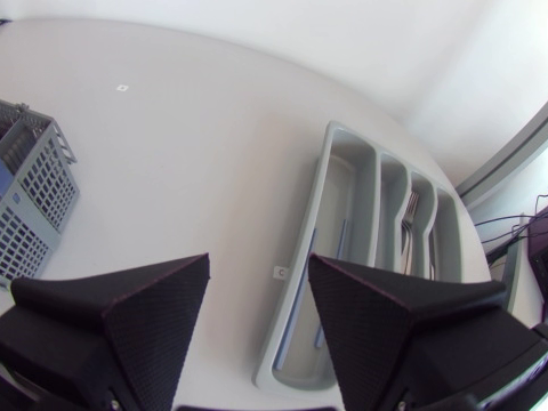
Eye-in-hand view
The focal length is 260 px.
1. Roughly how far is the surface at 282,30 from the surface at 325,274 in the actual scene? A rough figure will do.
58 cm
2. Tell me which of the surface at 282,30 and the surface at 325,274 sits nearer to the lens.
the surface at 325,274
3. Please estimate how far the surface at 139,166 lies from the surface at 282,206. A rough figure will do.
19 cm
4. The surface at 282,206 or the surface at 433,45: which one is farther away from the camera?
the surface at 433,45
5. Judging from the image, how far is the surface at 247,174 from the surface at 433,45? A rough figure will do.
55 cm
